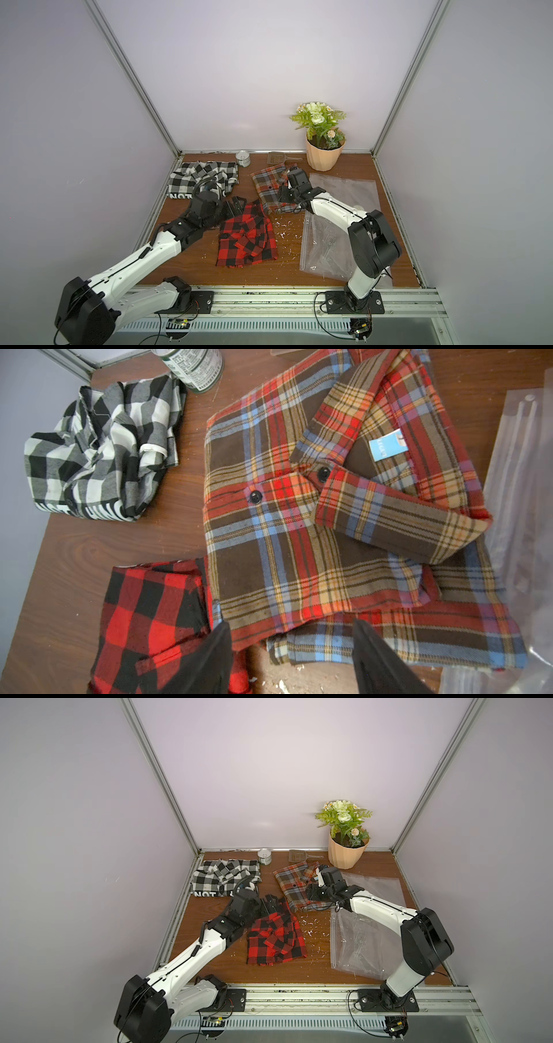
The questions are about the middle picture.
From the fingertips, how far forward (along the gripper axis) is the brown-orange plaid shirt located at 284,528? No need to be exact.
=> Roughly 11 centimeters ahead of the tips.
